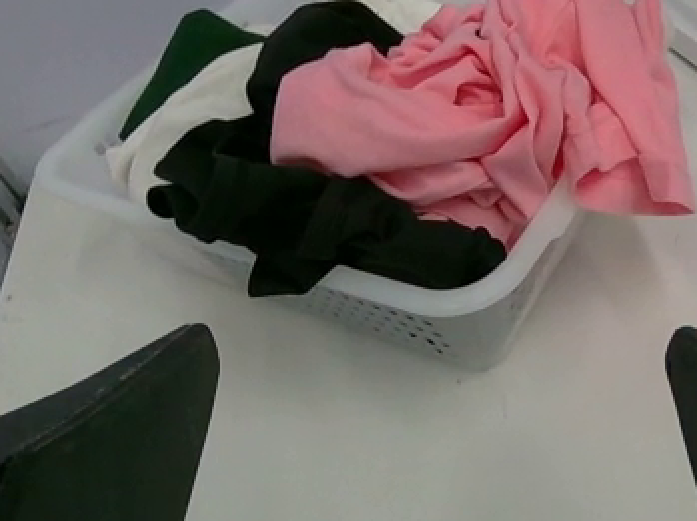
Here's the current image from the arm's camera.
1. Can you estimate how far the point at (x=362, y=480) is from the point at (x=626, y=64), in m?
0.250 m
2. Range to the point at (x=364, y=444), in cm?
42.2 cm
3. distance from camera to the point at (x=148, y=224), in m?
0.454 m
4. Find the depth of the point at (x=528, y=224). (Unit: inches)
14.1 in
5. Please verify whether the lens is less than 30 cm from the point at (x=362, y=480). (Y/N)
N
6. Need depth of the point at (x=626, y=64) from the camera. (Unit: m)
0.370 m
